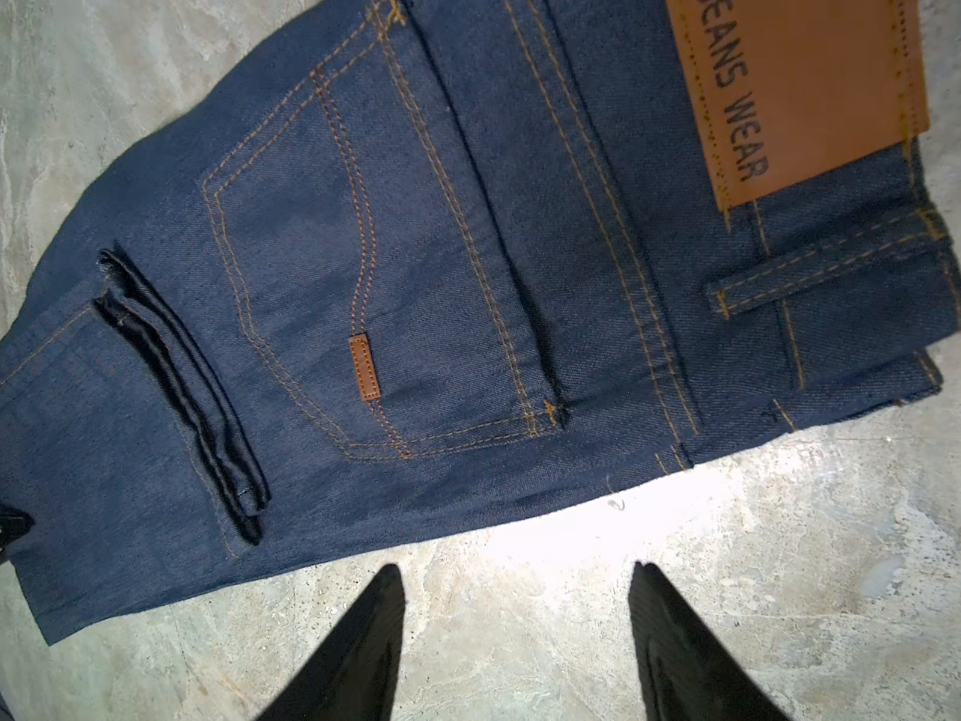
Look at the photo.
Prompt: left or right: the pocket located at <381, 313> position relative to gripper in the image?
(A) left
(B) right
Response: A

Prompt: which way from the gripper is the denim located at <433, 178> in the image, left or right?
(A) right
(B) left
Response: B

Prompt: On screen, relative to the pocket located at <381, 313>, is the denim located at <433, 178> up or down?
(A) down
(B) up
Response: B

Prompt: Would 7.4 centimeters of travel straight ahead put the fingertips further forward than the denim located at <433, 178>?
(A) No
(B) Yes
Response: A

